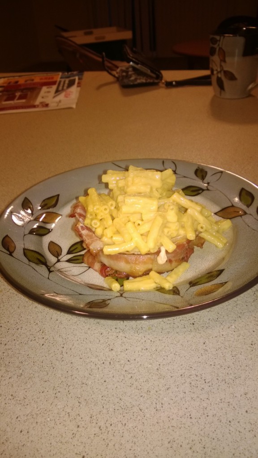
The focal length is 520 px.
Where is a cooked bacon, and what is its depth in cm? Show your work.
Position in the image: (127, 259)
Opposite edges: (84, 245), (186, 261)
Span in pixels = √((186 − 84)² + (261 − 245)²) = 103 px
Real span ≈ 10.5 cm
Depth = focal length × real span ÷ span in pixels = 520 × 10.5 ÷ 103 = 53.0 cm
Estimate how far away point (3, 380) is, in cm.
44.3
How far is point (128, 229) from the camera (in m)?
0.522
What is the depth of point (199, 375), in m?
0.433
